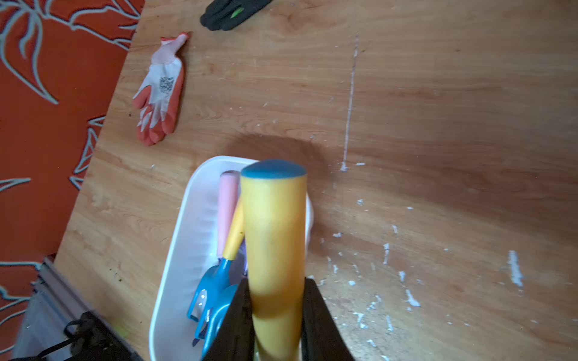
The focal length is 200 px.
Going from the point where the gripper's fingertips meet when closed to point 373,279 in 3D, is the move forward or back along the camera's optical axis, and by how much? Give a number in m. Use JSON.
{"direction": "forward", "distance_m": 0.124}

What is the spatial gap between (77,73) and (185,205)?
1.537 feet

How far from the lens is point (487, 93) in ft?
0.69

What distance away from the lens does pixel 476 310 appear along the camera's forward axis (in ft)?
0.61

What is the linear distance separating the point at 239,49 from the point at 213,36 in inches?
3.01

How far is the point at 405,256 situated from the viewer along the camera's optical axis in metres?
0.21

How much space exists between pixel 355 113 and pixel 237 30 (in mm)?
268

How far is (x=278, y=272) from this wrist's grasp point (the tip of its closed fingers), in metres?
0.04

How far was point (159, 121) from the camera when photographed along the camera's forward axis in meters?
0.37

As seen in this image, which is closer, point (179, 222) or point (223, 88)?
point (179, 222)

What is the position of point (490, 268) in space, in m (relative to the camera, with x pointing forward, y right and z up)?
(0.186, 0.191, -0.079)

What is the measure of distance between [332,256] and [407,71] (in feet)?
0.74

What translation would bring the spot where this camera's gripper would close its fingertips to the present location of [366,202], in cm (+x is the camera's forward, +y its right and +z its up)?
(14.1, 9.7, 2.2)

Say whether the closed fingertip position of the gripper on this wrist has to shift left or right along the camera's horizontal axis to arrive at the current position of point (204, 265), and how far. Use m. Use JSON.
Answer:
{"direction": "left", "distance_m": 0.115}

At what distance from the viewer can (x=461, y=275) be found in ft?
0.63

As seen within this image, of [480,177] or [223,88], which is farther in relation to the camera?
[223,88]

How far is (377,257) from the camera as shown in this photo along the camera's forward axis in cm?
22.2

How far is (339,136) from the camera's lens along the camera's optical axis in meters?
0.26

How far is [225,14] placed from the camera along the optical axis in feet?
1.18

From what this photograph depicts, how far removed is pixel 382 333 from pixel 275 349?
20.0cm

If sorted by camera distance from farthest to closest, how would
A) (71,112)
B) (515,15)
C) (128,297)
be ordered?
(71,112)
(128,297)
(515,15)

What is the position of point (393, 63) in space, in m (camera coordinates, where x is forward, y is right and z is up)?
(0.253, 0.139, 0.132)

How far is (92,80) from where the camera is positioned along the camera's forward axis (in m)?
0.48

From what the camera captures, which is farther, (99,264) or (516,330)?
(99,264)

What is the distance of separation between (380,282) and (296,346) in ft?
0.61

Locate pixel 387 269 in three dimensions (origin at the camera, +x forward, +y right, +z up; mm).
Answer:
(216, 112, -93)

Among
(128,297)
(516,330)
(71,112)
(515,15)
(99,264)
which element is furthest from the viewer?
(71,112)
